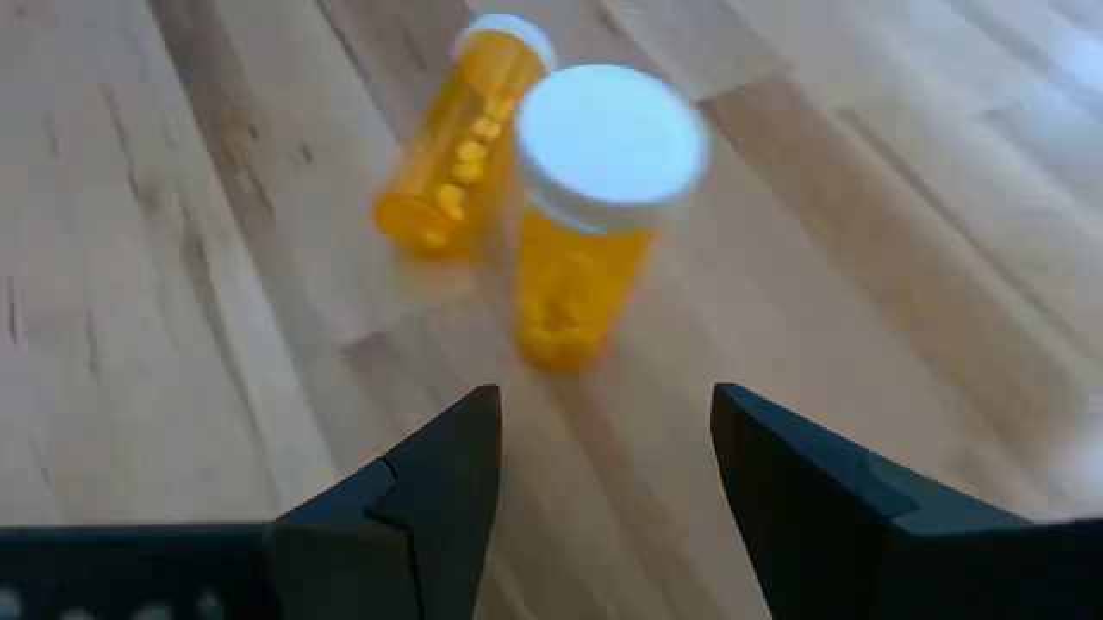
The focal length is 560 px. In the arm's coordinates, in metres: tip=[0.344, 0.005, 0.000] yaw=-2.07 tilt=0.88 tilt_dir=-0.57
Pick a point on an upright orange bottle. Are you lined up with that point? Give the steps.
Upright orange bottle: at (586, 217)
Going straight down, the gripper lands at: (607, 428)
Gap right in the image ≈ -0.011 m
Gap up in the image ≈ 0.011 m
Image right, in the arm's axes = (cos(yaw), sin(yaw)) = (cos(-2.07), sin(-2.07)) = (-0.479, -0.878)
Image up, in the arm's axes = (-sin(yaw), cos(yaw)) = (0.878, -0.479)
Move = gap right × image right + gap up × image up = -0.011 × (-0.479, -0.878) + 0.011 × (0.878, -0.479) = (0.015, 0.004) m
Goal = tip + move = (0.344, 0.005) + (0.015, 0.004) = (0.359, 0.009) m
Length of the move = √(0.015² + 0.004²) = 0.016 m
Lined up (within 0.02 m)? 0.016 < 0.02, so yes
